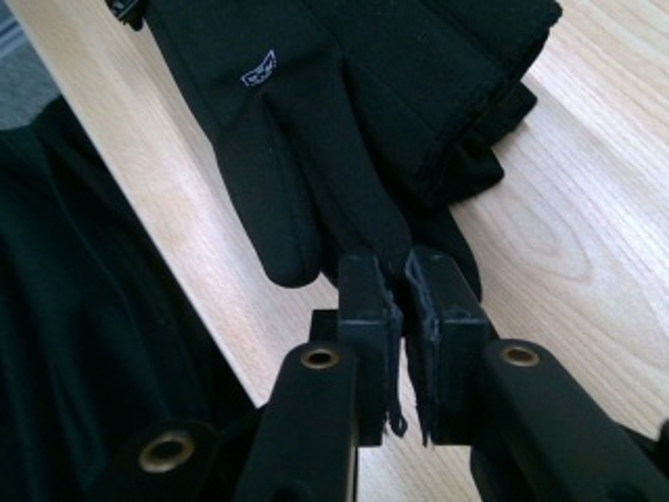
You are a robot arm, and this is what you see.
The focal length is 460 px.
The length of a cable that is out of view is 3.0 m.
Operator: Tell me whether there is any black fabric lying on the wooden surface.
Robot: Yes, there is black fabric lying on the wooden surface.
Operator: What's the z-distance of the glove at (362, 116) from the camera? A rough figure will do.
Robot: From where the picture was taken, the glove at (362, 116) is about 13 cm away.
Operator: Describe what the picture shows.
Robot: A black gripper with two jaws is positioned over black gloves lying on a light wooden surface, with dark fabric hanging at the left.
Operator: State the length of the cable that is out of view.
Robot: The cable is 3.0 m long.
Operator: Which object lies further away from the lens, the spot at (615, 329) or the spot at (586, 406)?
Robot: Of the spot at (615, 329) and the spot at (586, 406), the one farther from the camera is the spot at (615, 329).
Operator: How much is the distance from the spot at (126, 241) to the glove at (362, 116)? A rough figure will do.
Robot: Straight-line distance, the spot at (126, 241) to the glove at (362, 116): 16 cm.
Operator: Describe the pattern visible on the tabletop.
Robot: The tabletop has a light wood-grain pattern.
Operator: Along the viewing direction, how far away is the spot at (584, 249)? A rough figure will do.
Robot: From the lens, the spot at (584, 249) is about 15 cm away.
